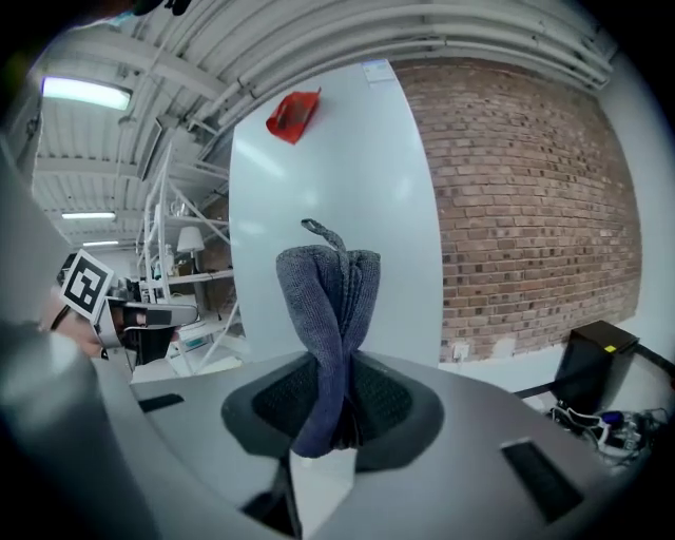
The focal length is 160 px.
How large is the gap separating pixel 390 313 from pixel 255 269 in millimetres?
336

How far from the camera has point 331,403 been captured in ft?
0.288

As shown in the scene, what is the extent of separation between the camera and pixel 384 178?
25.8cm

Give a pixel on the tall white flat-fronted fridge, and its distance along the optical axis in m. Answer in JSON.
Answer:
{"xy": [348, 179], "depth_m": 0.279}

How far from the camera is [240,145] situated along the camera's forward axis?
373 mm

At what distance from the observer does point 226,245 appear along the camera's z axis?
4.537 feet

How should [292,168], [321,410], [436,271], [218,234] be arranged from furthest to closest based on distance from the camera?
[218,234] > [292,168] > [436,271] > [321,410]

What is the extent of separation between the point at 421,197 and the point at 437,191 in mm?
681

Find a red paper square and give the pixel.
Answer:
(291,113)

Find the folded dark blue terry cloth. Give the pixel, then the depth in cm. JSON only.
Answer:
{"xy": [327, 289], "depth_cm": 9.9}

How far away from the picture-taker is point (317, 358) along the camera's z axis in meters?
0.091

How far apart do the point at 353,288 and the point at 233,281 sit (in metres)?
1.646

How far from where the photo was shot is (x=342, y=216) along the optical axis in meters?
0.293

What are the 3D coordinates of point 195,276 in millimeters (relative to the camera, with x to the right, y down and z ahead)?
(-986, 27, 904)

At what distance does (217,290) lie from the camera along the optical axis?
152.2 centimetres

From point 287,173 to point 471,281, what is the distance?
3.115 feet

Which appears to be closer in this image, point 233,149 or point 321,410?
point 321,410

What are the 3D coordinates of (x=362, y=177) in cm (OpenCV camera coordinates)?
(4.8, -17.8, 27.1)

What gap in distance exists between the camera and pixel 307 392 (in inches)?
3.26

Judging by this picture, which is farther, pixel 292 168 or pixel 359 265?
pixel 292 168
